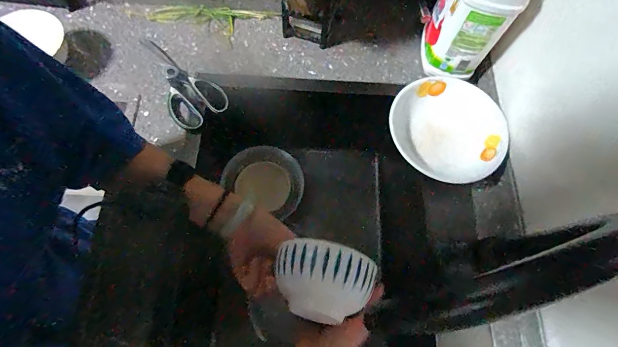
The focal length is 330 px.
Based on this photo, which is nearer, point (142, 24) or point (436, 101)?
point (436, 101)

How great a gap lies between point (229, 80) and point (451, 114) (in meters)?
0.37

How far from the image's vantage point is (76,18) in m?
0.60

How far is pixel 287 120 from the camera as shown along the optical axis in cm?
55.3

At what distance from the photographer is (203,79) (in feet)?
1.81

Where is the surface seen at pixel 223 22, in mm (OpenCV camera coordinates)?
(-156, -276, 607)

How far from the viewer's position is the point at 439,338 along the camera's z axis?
46.4 centimetres

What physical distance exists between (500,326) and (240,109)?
48.8 centimetres

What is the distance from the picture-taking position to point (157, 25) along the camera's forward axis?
1.969 feet

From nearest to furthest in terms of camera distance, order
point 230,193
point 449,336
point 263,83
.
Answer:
point 230,193 → point 449,336 → point 263,83

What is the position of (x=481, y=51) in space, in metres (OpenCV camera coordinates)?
(0.253, -0.179, 0.489)

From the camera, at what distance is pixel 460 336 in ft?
1.50

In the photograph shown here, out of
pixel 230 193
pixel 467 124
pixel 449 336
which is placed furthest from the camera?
pixel 467 124

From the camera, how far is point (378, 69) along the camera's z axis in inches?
23.36

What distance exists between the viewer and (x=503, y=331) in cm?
43.8

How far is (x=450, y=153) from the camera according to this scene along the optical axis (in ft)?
1.72

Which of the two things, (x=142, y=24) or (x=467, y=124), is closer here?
(x=467, y=124)

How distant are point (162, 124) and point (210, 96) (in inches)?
3.45

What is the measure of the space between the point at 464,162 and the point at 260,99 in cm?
34.1

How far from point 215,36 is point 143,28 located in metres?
0.13

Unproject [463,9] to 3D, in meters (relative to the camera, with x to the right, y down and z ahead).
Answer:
(0.206, -0.219, 0.445)

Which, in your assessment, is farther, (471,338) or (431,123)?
(431,123)

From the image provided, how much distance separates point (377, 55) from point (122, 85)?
44.2 cm
